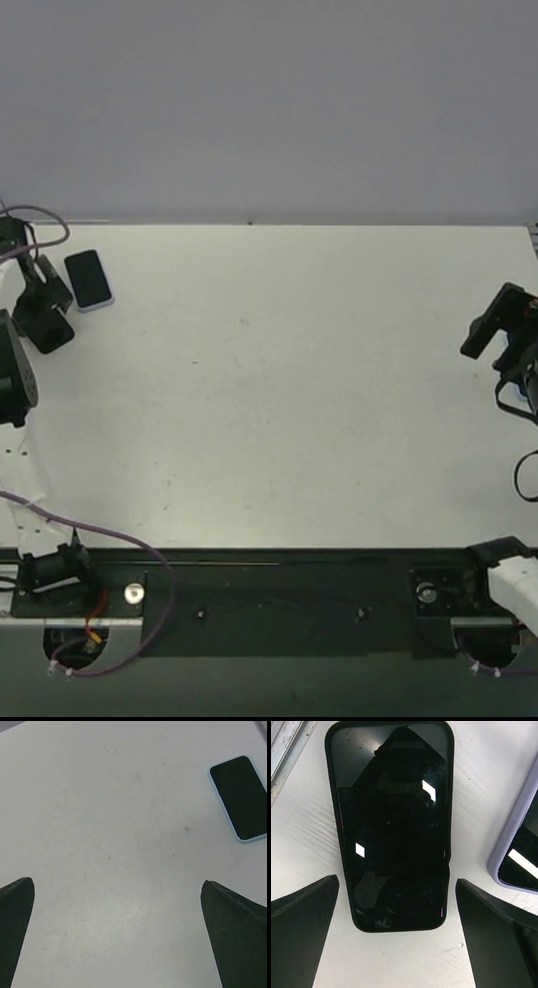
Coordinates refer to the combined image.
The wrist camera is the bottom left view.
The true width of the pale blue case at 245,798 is 7.1 cm.
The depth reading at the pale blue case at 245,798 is 45.7 cm.
